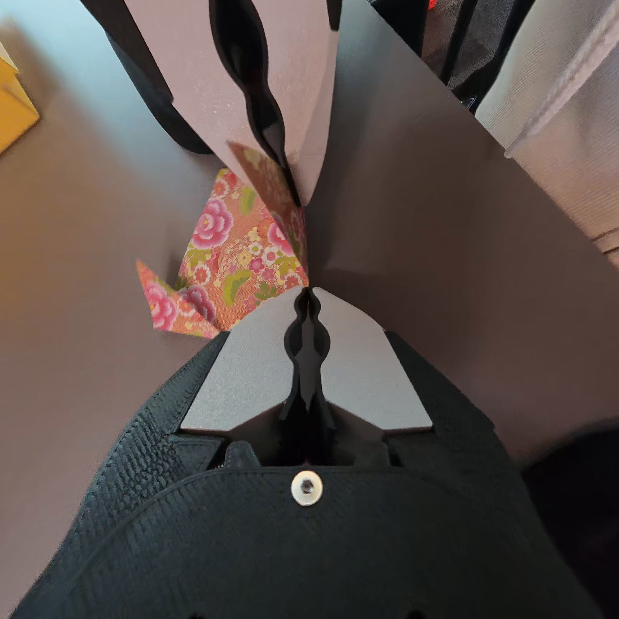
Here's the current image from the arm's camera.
Q1. the floral orange-pink paper at (234, 254) or the point at (569, 91) nearer to camera
A1. The point at (569, 91).

Q2. Determine the additional camera distance of the point at (100, 196) over the point at (544, 285).
A2. 59 mm.

Q3. Who's closer to the camera, the point at (189, 370) or the point at (110, 292)?
A3. The point at (189, 370).

Q4. Depth comparison between the point at (20, 379) and the point at (246, 90): which is farther?
A4. The point at (20, 379).

Q5. depth of the grey-brown table at (83, 368)
A5. 169 mm.

